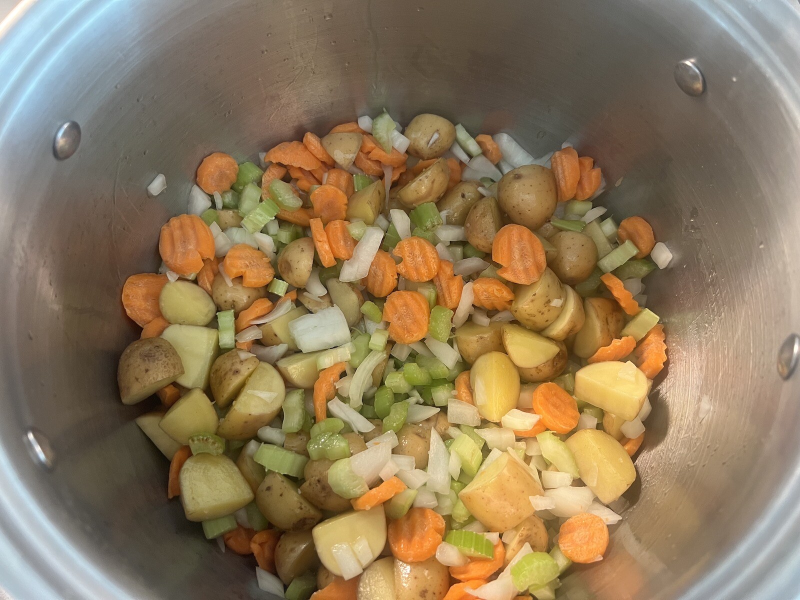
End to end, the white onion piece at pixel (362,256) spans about 3.3 centimeters.
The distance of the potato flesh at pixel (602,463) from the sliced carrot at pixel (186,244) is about 23.2 centimeters.
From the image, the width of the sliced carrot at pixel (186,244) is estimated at 2.8 centimeters.
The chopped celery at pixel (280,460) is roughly 1.2 centimeters across.
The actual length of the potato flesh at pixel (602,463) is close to 3.6 centimeters.
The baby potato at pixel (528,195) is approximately 3.2 centimeters in width.
